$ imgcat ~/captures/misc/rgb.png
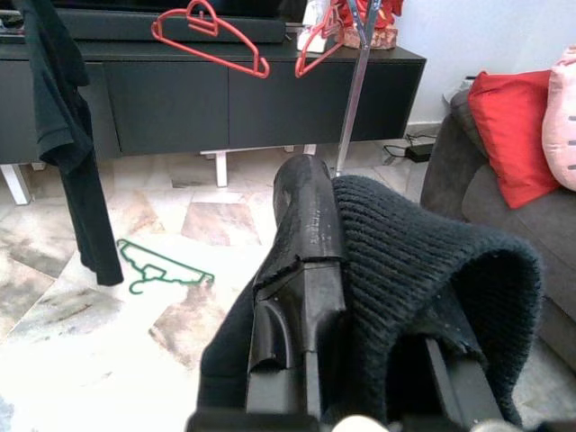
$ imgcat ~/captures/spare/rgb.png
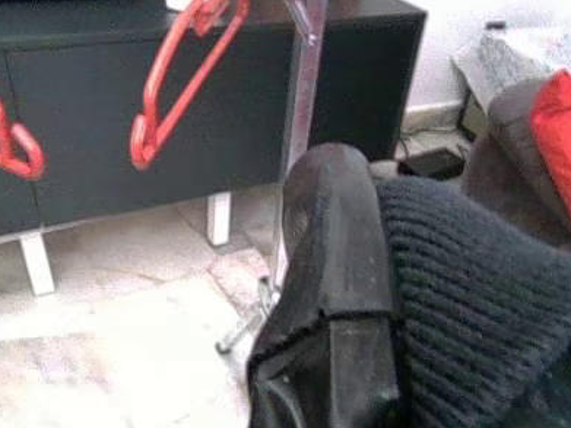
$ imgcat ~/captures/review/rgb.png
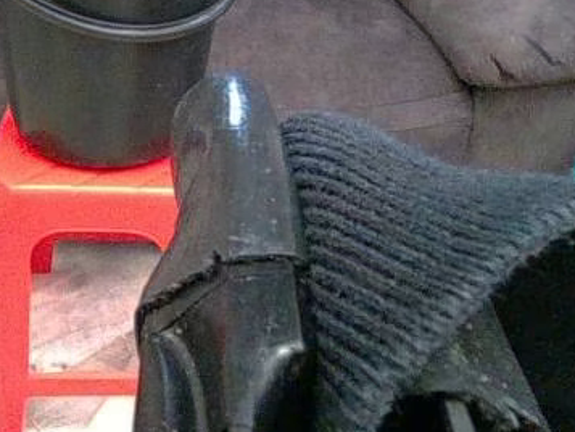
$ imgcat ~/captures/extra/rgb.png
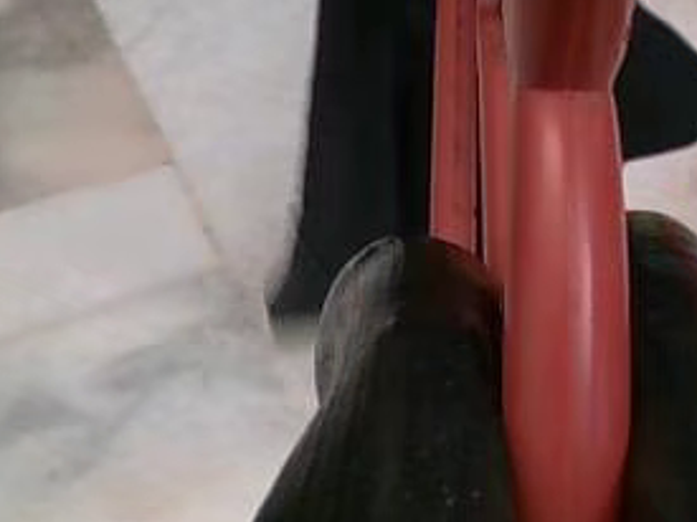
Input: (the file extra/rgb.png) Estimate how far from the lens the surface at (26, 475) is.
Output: 0.85 meters
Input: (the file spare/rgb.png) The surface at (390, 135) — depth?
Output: 1.31 meters
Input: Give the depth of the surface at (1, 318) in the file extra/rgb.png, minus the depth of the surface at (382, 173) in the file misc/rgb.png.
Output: -0.87 meters
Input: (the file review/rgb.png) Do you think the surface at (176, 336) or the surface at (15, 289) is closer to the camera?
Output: The surface at (176, 336)
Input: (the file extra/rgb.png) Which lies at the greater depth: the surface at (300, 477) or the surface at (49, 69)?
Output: The surface at (49, 69)
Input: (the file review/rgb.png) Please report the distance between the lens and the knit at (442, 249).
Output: 0.06 meters
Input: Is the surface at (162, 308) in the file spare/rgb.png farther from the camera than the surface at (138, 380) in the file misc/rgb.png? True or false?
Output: True
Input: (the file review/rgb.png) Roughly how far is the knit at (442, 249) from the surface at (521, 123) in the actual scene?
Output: 1.07 meters
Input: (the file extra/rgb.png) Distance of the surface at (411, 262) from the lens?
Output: 0.08 meters
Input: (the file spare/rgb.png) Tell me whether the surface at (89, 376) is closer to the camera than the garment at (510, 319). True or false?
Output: False
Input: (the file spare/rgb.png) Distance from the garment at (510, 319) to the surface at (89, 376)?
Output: 1.12 meters
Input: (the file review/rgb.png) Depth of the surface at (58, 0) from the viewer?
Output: 0.59 meters
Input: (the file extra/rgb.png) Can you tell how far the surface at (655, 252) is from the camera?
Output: 0.08 meters
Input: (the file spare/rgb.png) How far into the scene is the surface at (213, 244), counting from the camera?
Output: 1.41 meters
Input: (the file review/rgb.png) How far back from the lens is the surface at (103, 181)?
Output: 0.72 meters
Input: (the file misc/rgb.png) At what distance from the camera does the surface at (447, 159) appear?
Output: 1.21 meters
